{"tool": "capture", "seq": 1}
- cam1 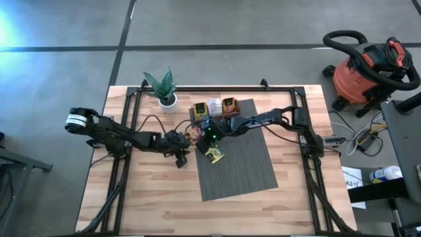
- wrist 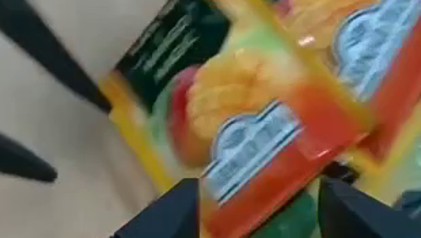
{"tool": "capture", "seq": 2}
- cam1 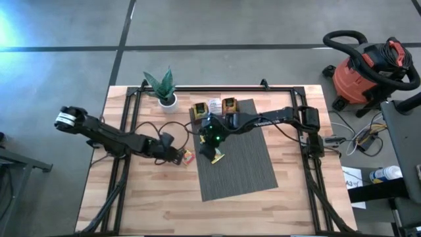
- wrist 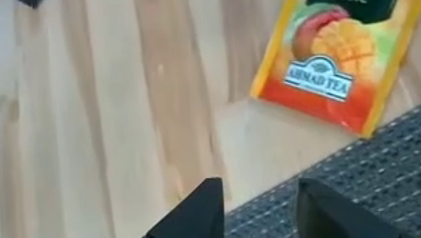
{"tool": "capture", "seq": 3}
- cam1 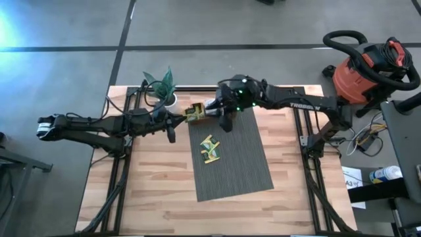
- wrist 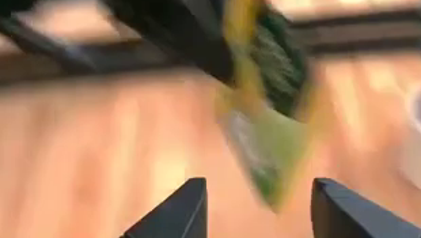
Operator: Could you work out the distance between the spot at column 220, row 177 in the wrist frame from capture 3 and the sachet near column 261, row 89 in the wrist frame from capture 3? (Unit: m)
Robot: about 0.314 meters
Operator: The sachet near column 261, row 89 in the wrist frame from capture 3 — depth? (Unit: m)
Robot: about 0.163 meters
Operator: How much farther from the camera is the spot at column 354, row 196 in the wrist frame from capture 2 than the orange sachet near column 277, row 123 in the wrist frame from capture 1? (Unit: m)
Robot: 0.063 meters
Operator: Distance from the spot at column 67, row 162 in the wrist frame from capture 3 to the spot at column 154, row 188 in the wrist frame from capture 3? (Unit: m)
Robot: about 0.115 meters
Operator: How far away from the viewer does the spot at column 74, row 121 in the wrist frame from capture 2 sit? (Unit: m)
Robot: about 0.310 meters
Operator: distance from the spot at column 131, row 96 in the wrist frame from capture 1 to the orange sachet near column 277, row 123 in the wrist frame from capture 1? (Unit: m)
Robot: about 0.055 meters
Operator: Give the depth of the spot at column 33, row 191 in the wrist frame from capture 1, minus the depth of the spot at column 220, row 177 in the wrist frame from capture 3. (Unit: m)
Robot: -0.301 meters
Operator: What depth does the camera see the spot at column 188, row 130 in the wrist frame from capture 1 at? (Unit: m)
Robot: about 0.136 meters
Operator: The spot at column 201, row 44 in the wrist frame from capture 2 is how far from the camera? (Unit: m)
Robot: about 0.252 meters
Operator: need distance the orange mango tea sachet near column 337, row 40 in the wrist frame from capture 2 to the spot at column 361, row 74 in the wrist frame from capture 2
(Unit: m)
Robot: about 0.020 meters
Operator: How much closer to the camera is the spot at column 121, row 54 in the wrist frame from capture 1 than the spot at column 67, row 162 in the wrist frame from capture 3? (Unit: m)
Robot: 0.348 meters
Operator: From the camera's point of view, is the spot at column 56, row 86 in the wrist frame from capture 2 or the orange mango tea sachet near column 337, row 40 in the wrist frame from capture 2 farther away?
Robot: the spot at column 56, row 86 in the wrist frame from capture 2
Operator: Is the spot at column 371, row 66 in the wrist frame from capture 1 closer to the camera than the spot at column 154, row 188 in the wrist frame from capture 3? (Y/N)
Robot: Y
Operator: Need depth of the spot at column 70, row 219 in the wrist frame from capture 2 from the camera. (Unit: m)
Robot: about 0.293 meters
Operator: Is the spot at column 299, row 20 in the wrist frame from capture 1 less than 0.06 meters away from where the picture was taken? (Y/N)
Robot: N
